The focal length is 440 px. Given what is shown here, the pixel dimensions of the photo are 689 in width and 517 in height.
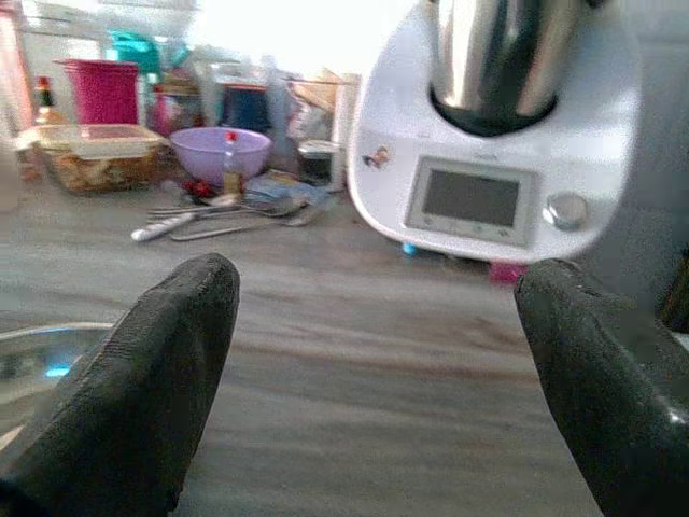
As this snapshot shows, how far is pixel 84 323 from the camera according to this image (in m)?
0.277

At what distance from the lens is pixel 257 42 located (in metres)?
0.645

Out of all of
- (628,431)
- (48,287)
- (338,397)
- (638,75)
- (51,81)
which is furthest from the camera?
(51,81)

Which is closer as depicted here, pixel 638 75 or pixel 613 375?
pixel 613 375

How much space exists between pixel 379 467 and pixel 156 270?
0.806 ft

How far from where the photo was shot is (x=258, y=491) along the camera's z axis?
18.4 centimetres

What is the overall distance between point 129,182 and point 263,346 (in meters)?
0.368

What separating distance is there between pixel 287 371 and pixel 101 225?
0.943 feet

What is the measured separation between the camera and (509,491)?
0.636ft

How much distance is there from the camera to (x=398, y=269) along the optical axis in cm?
40.1

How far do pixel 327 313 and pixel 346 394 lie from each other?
0.276ft

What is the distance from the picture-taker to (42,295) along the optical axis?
307 millimetres

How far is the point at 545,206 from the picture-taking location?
1.311 feet

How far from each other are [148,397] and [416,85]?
47.3 centimetres

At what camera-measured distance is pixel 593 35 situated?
45.5 centimetres

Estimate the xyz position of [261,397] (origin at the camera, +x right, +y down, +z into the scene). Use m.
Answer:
(-0.043, 0.079, 0.234)

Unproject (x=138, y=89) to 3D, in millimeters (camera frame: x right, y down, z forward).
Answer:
(-298, -235, 641)

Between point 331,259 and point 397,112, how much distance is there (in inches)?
7.02

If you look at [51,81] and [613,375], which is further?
[51,81]

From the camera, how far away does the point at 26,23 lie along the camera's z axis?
24.06 inches

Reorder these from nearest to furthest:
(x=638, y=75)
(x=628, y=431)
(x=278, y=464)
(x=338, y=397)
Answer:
(x=628, y=431) → (x=278, y=464) → (x=338, y=397) → (x=638, y=75)

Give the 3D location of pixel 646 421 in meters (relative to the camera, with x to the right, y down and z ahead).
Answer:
(0.041, 0.023, 0.059)
